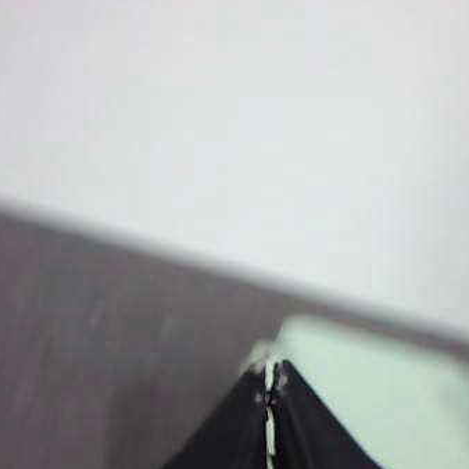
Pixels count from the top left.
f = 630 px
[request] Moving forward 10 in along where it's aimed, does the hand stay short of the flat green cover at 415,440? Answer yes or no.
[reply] no
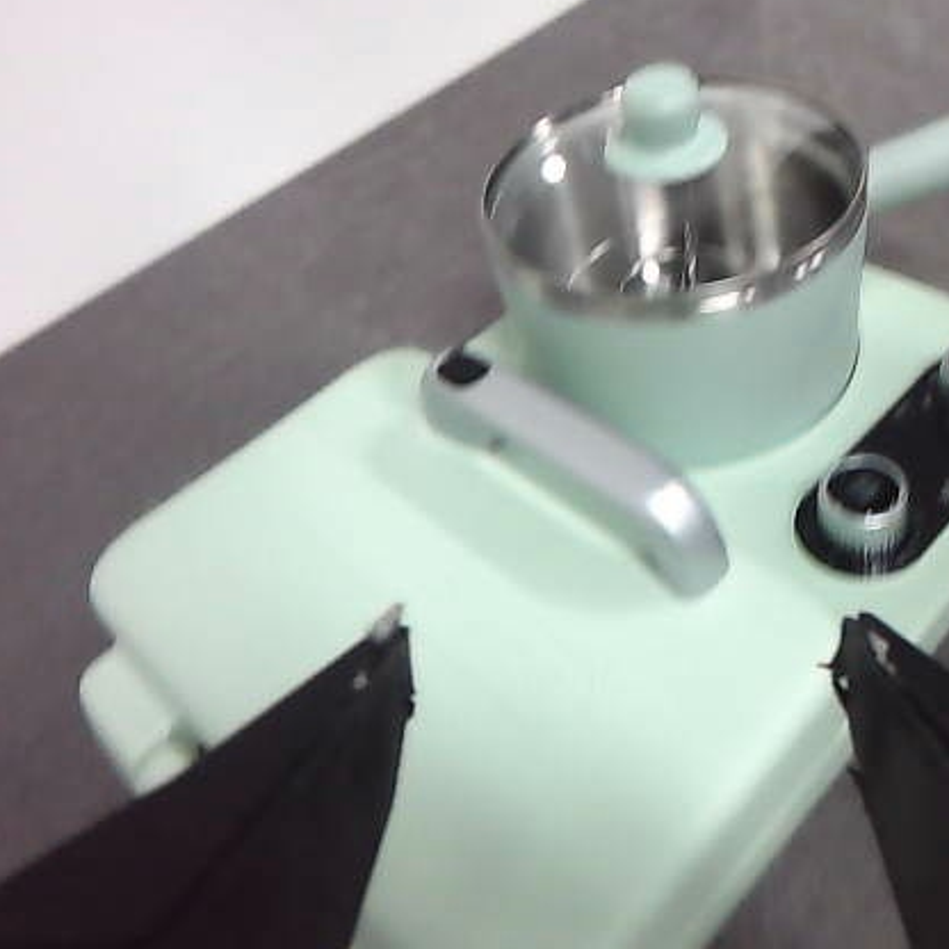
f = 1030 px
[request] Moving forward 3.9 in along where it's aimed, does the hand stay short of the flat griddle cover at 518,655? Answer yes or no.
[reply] yes
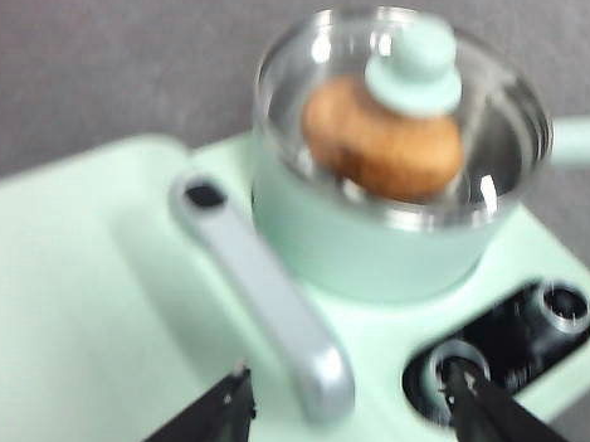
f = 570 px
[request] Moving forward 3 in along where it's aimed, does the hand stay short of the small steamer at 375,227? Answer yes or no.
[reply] yes
